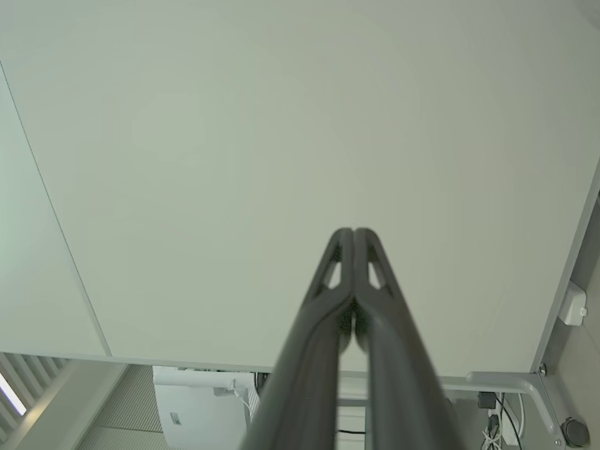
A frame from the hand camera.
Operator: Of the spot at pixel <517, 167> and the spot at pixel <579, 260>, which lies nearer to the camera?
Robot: The spot at pixel <517, 167>.
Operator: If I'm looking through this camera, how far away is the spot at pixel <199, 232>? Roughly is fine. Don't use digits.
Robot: Eight hundred ninety-two millimetres.
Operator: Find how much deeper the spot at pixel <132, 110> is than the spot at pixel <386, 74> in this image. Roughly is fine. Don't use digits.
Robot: One hundred seventeen millimetres.
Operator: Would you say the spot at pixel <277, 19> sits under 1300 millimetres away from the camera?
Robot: Yes.
